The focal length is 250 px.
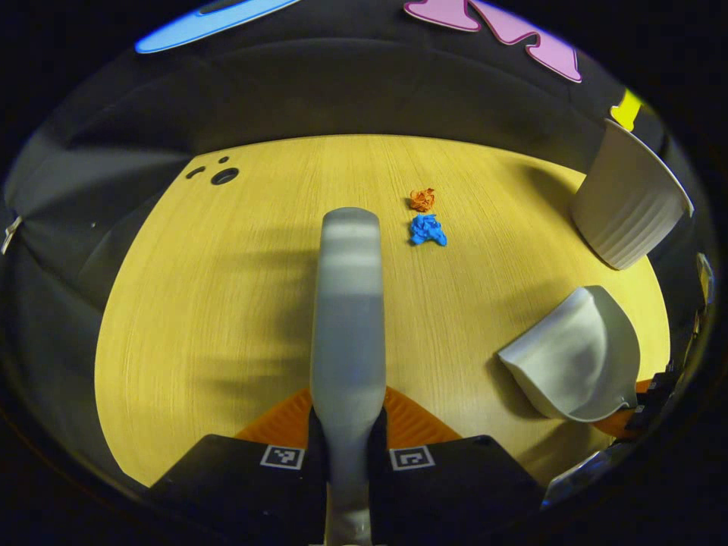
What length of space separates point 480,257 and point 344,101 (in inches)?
14.94

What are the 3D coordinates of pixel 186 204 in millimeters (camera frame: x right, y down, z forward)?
(-304, -139, 322)

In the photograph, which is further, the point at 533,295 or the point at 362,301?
the point at 533,295

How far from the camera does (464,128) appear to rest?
397 millimetres

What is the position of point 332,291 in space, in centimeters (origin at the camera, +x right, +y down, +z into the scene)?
(-1.6, 1.1, 12.1)

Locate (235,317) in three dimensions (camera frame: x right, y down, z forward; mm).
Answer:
(-130, 51, 218)

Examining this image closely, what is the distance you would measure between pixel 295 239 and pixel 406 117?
1.185 ft

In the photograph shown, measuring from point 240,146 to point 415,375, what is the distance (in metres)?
0.578

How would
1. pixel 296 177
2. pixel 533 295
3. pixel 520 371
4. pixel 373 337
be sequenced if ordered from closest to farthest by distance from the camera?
pixel 373 337, pixel 520 371, pixel 533 295, pixel 296 177

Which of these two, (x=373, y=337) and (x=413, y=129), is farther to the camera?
(x=413, y=129)

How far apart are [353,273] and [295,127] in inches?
17.35

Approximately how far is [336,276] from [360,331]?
0.035 m

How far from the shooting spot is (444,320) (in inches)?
9.00

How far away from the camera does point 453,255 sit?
10.69 inches

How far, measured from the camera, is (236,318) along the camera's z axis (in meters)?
0.218

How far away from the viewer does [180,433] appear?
0.141m

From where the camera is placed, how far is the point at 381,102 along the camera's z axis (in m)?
0.343

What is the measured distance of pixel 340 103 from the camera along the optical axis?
34.1 centimetres

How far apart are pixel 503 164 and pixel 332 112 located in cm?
36.9

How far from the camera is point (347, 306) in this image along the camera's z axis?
0.117m

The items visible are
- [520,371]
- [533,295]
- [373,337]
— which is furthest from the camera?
[533,295]

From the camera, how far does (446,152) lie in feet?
1.349
